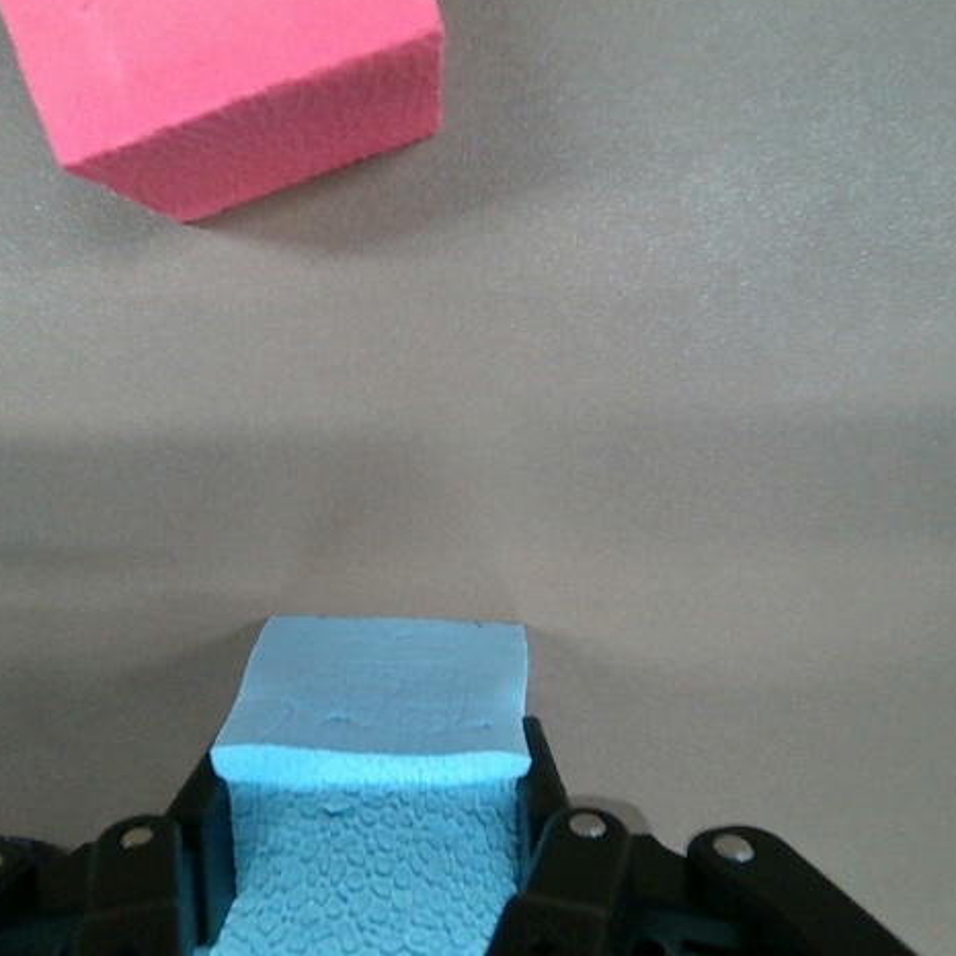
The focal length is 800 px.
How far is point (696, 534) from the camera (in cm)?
18.2
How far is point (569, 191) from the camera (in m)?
0.170
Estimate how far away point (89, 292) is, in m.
0.174
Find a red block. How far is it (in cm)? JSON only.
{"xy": [197, 93], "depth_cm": 11.1}
